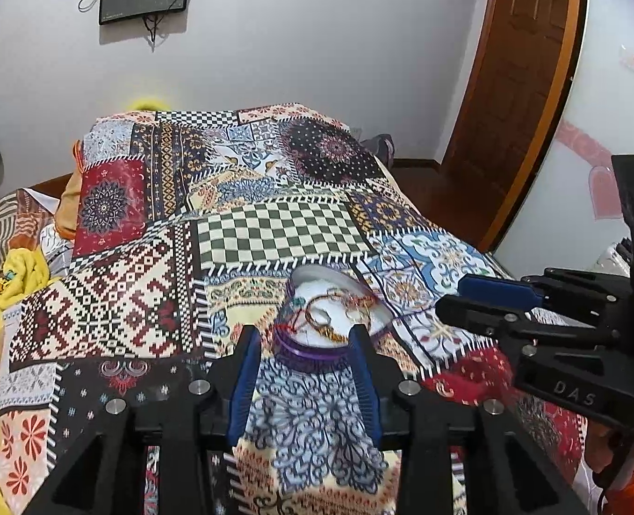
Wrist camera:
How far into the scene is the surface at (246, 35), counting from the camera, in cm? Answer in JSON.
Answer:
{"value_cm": 103.9}
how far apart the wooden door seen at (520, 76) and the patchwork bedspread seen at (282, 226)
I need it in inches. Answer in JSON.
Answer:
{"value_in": 77.3}
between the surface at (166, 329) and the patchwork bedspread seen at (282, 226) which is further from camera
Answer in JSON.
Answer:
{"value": "patchwork bedspread seen at (282, 226)"}
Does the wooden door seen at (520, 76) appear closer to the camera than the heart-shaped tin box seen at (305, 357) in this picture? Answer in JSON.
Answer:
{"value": false}
